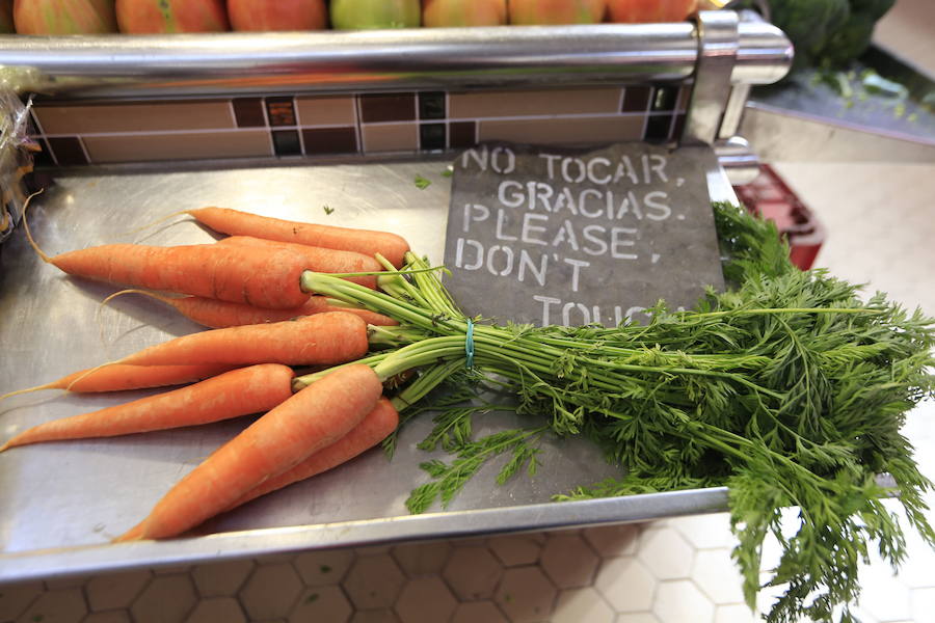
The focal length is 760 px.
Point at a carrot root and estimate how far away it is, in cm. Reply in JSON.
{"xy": [265, 450], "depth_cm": 40.1}
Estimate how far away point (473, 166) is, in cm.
57.1
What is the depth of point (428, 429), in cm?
45.0
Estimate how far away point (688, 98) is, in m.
0.590
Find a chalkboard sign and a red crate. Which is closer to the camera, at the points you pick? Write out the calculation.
Chalkboard sign: pixel (580, 233), depth ≈ 53.9 cm
Red crate: pixel (784, 215), depth ≈ 75.6 cm
Depths: 53.9 < 75.6
Closer: chalkboard sign
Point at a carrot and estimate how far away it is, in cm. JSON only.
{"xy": [250, 313], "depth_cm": 47.1}
